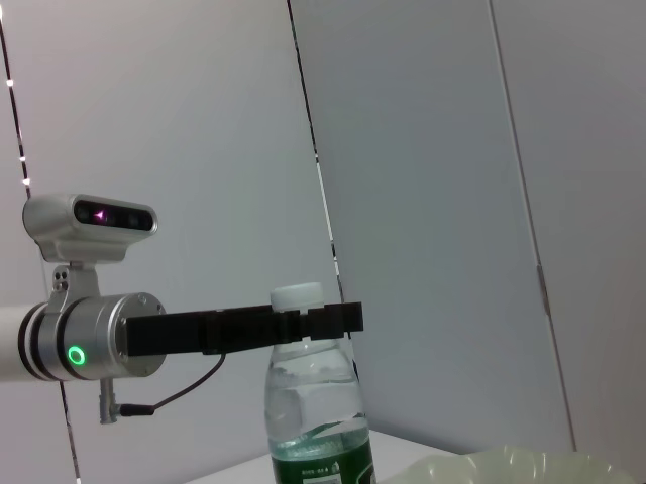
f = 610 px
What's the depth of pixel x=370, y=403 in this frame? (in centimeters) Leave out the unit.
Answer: 90.8
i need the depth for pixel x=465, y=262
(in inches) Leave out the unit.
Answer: 26.7
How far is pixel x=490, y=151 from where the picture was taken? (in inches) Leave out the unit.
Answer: 24.5
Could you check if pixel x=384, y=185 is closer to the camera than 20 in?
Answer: No
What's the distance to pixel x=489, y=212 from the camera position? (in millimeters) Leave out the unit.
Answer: 635
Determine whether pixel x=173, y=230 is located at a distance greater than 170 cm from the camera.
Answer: No
